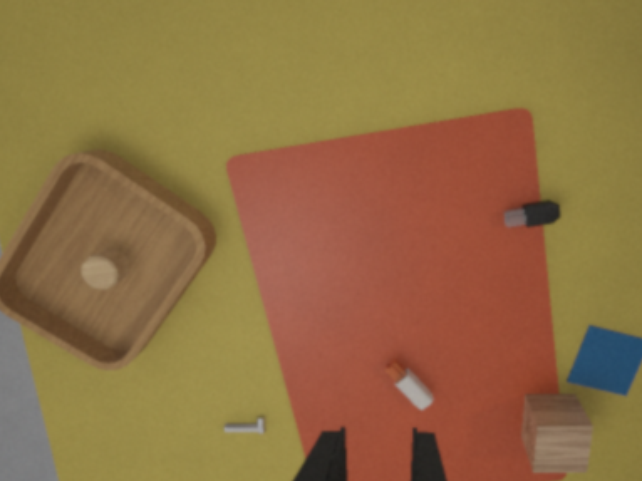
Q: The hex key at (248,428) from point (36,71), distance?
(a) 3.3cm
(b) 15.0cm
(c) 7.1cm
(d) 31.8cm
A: d
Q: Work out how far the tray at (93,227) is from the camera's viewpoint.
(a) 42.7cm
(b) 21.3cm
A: a
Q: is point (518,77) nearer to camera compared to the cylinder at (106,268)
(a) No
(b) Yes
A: b
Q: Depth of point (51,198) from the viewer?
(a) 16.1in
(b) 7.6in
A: a
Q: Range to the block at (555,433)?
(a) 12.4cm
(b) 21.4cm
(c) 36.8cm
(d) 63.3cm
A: c
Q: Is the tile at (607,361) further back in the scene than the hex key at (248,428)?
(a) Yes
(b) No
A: b
